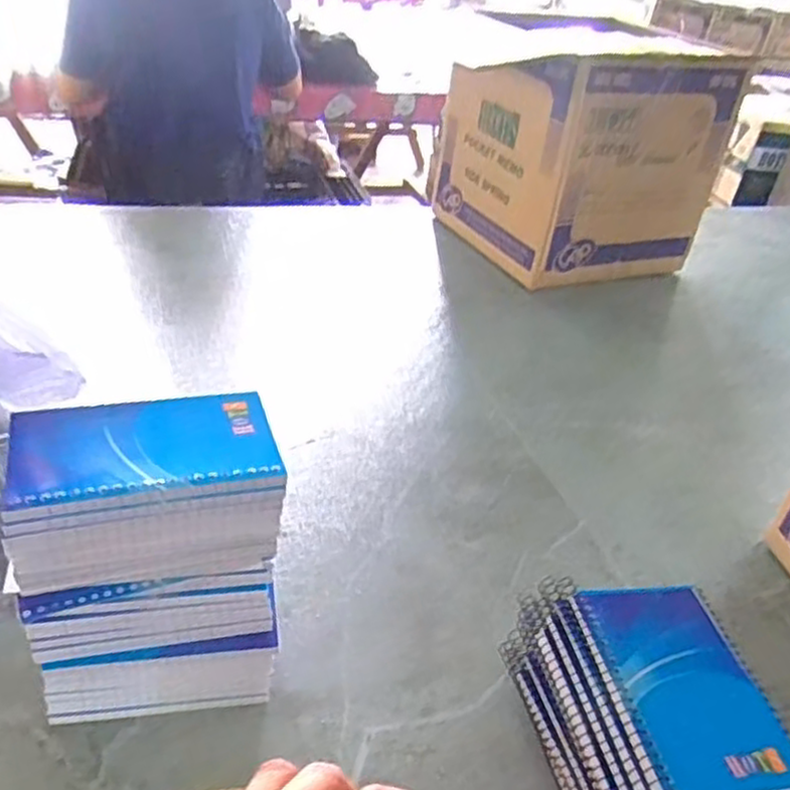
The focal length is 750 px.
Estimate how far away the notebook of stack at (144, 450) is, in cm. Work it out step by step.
Edges: (5, 471), (273, 436)
True span ≈ 14.0 cm
Apparent span = sqrt((273 - 5)^2 + (471 - 436)^2) = 270 px
Depth = focal length * true span / apparent span = 750 * 14.0 / 270 = 38.9 cm
